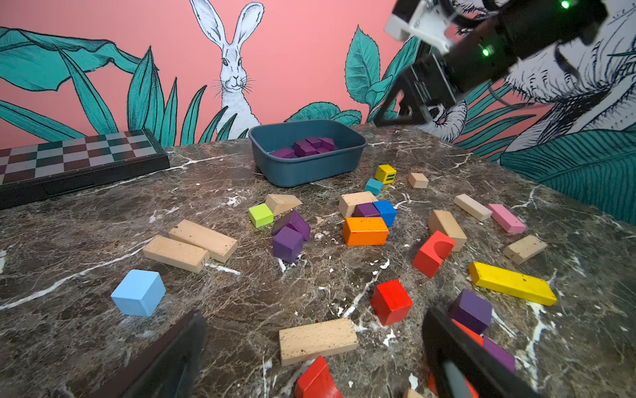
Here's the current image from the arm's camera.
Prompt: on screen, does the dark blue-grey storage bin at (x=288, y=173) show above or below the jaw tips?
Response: The dark blue-grey storage bin at (x=288, y=173) appears above the jaw tips in the 2D image.

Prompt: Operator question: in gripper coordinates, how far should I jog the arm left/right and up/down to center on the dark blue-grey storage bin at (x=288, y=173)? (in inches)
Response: The gripper should go 1.8 in left and 2.6 in down.

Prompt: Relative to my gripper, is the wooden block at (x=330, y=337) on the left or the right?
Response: From what I can see, right.

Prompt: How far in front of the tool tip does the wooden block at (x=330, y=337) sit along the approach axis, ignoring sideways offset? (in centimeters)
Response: 7.1 cm from the fingertips.

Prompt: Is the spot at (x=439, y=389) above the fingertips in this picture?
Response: No.

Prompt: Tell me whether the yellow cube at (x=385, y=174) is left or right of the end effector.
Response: Right, no doubt.

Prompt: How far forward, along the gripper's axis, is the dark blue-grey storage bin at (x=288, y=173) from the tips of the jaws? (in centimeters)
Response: 32.0 cm ahead.

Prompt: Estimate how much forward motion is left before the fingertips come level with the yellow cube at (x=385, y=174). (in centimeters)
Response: Close to 36.6 cm.

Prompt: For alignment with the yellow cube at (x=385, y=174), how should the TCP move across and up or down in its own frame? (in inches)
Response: To line the gripper up with the yellow cube at (x=385, y=174) in its own frame, it should move 6.0 in right and 3.5 in down.

